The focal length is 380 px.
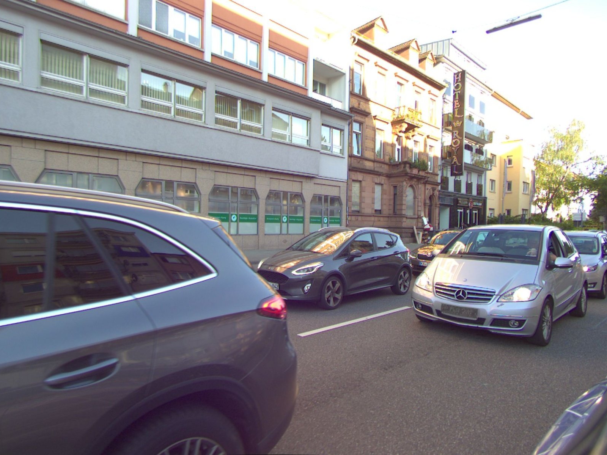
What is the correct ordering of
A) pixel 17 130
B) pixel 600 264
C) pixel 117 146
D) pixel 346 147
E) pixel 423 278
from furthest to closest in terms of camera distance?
pixel 346 147, pixel 117 146, pixel 17 130, pixel 600 264, pixel 423 278

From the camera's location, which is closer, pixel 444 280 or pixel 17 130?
pixel 444 280

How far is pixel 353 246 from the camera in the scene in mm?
8448

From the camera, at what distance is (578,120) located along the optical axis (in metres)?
44.7

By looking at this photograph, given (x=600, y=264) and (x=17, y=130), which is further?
(x=17, y=130)

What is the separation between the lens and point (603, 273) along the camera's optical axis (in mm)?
8701

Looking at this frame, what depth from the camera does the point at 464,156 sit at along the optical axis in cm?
3252

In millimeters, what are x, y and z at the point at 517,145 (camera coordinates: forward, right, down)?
(43503, 23551, -8752)

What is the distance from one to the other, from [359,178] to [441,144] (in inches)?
488

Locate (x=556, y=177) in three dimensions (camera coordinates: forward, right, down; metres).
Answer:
(45.52, 28.92, -5.55)

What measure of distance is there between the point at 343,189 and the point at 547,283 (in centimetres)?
1906

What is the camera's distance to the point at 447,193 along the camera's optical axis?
113 feet

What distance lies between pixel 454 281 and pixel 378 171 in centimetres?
2186

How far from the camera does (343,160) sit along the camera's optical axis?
23849 mm

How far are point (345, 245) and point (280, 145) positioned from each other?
43.0ft

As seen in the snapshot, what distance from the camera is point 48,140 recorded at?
40.6 ft

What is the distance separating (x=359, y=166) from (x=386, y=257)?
1744 cm

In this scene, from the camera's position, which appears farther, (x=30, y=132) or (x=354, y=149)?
(x=354, y=149)

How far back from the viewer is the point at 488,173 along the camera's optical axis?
4169 centimetres

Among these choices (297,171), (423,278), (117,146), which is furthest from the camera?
(297,171)

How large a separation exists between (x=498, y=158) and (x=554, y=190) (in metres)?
7.27

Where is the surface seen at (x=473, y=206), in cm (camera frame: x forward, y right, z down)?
(3890, 1685, -201)

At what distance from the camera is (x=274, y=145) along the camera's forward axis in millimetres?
19246
